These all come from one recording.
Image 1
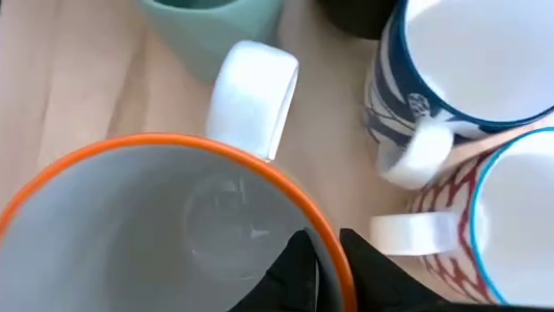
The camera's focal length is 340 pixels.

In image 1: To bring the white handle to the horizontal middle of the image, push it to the left.
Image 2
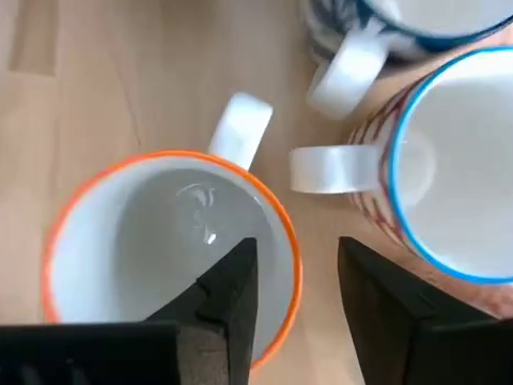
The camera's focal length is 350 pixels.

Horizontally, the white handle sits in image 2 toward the right.
